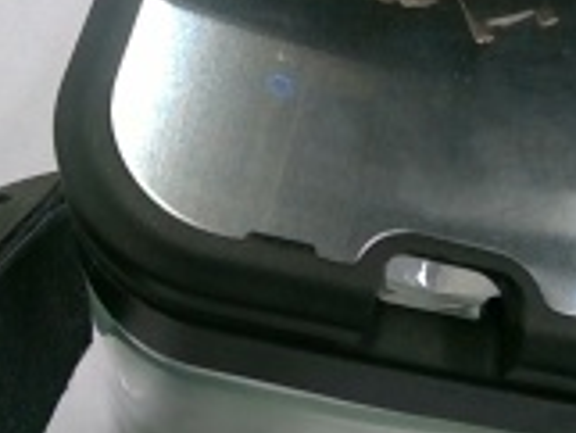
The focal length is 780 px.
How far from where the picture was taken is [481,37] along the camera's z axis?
0.078 m

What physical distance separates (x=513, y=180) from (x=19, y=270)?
0.166ft

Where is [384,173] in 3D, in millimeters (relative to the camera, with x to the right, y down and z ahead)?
(9, -4, 70)

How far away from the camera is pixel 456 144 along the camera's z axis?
0.236 feet

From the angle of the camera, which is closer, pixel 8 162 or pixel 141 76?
pixel 141 76

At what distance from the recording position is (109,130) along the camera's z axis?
7.2 centimetres

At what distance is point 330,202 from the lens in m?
0.068

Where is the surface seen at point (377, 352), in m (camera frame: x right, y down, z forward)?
(0.008, 0.012, 0.071)

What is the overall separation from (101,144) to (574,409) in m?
0.056

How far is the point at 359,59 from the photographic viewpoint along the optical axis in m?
0.077

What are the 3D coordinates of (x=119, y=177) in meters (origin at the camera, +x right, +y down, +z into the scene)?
(-0.015, -0.004, 0.070)

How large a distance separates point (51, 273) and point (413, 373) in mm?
42

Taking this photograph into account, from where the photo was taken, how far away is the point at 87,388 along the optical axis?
14.5 cm

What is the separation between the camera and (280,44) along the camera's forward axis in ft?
0.277

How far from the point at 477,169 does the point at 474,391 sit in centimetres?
2.5

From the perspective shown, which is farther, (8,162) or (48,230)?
(8,162)

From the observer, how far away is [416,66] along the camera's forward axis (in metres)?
0.075

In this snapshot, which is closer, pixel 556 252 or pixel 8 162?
pixel 556 252

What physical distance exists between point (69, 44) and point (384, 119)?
12.5cm

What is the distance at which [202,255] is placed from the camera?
7.0 centimetres
